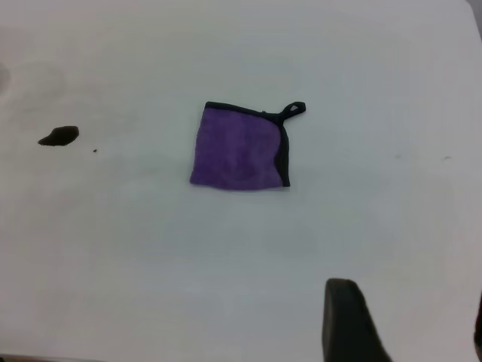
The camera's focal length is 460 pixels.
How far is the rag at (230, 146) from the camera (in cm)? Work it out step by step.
Actual size ≈ 11.6 cm
Opposite edges: (195, 146), (288, 146)
Apparent size = 288 - 195 = 93 px
Depth = focal length × actual size / apparent size = 460 × 11.6 / 93 = 57.4 cm
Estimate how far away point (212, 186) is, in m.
0.542
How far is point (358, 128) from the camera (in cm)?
58.4
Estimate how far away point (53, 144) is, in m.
0.574
